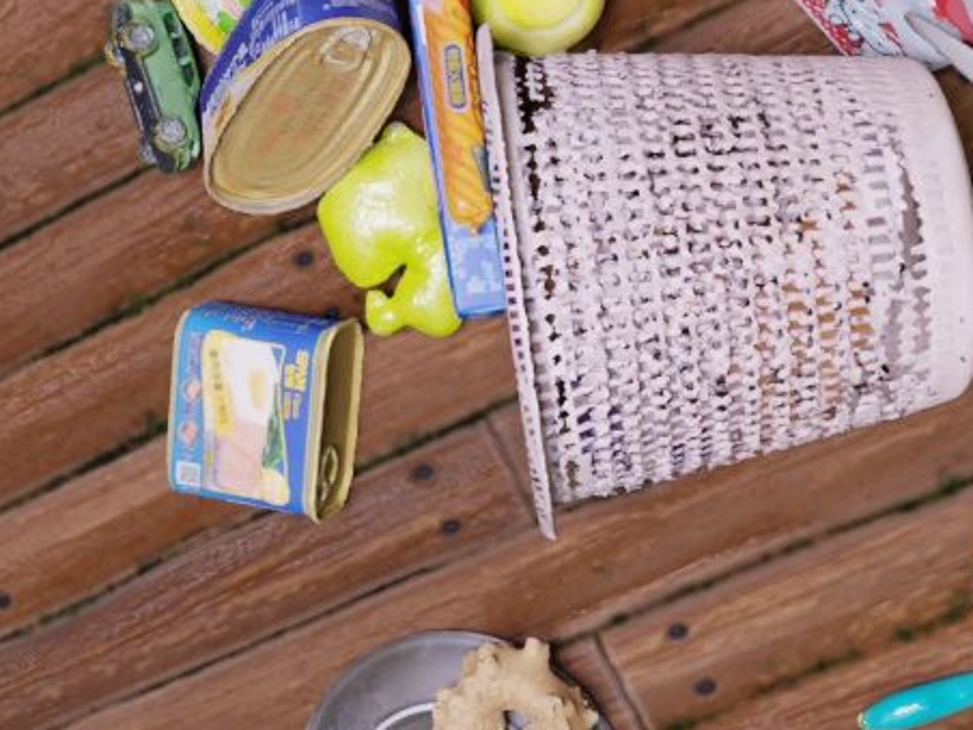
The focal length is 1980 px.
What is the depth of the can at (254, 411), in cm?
100.1
